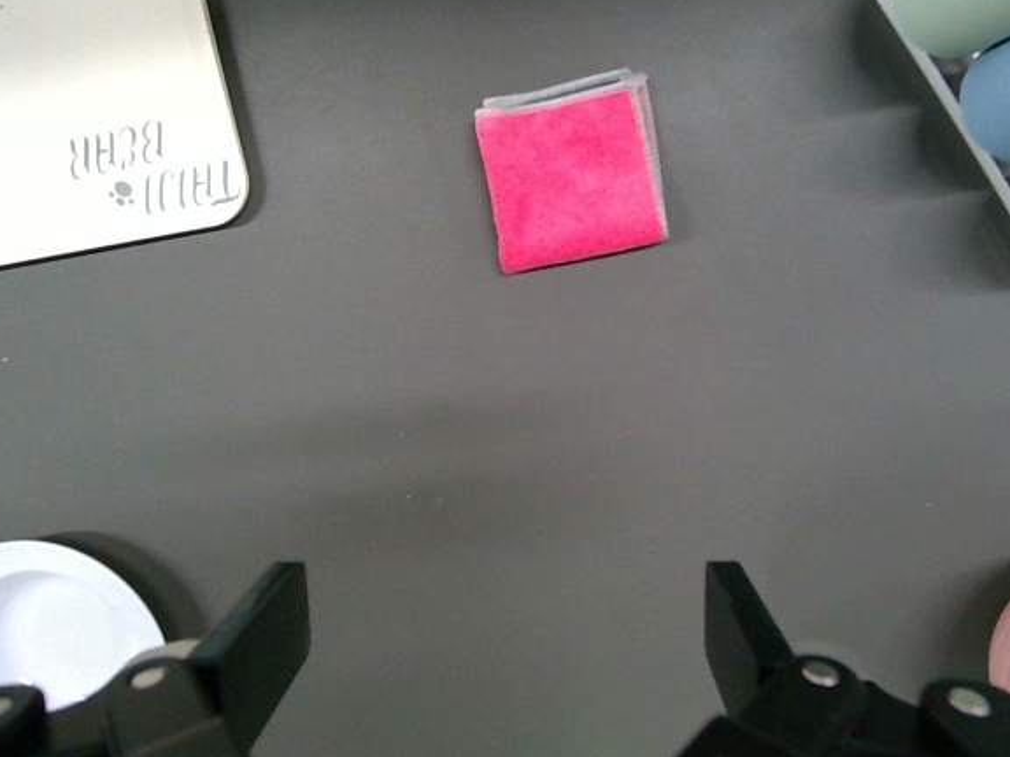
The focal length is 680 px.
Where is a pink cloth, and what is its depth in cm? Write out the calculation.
Location: (574, 176)
Edges: (558, 88), (589, 259)
Apparent size = sqrt((589 - 558)^2 + (259 - 88)^2) = 174 px
Actual size ≈ 12.0 cm
Depth = focal length * actual size / apparent size = 680 * 12.0 / 174 = 46.9 cm
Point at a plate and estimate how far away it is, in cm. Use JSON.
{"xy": [60, 622], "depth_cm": 59.6}
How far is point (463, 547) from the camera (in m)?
0.554
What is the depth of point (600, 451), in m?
0.526
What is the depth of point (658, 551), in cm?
53.9
